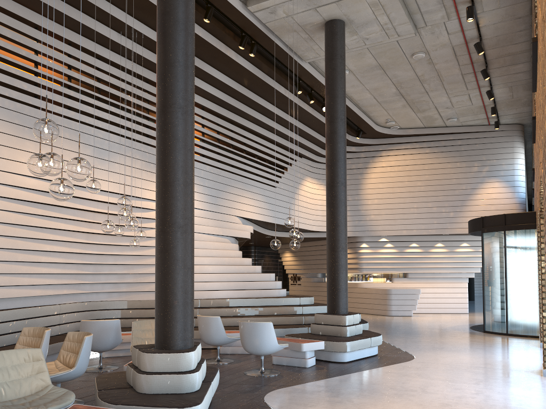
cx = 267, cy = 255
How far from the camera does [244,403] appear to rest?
5.18 m

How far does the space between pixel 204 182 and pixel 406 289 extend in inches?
329

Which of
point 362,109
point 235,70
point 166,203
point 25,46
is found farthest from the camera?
point 362,109

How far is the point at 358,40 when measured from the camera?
363 inches

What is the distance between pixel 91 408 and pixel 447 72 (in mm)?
10725

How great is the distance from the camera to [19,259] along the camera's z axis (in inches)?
277

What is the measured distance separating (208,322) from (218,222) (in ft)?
13.6

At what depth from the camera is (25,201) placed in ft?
23.1

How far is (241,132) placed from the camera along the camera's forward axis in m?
12.2

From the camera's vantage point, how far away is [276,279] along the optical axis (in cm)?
2102

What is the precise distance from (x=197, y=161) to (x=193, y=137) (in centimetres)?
606

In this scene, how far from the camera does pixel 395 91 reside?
40.0 ft

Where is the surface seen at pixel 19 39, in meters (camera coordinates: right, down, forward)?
(-3.67, -3.19, 6.95)

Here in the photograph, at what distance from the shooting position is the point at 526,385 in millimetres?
5935

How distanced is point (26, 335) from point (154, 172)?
14.3 ft

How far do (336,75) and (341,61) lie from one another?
282 millimetres

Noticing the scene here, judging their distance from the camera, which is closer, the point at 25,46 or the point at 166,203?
the point at 166,203

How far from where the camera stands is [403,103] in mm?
13050

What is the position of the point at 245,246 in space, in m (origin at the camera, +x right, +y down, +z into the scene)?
(-1.01, -0.41, 21.61)

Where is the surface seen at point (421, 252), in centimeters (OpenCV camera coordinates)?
(544, -11, 1660)

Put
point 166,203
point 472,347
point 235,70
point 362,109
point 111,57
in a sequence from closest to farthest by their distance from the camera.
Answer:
point 166,203, point 111,57, point 472,347, point 235,70, point 362,109

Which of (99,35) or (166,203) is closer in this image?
(166,203)
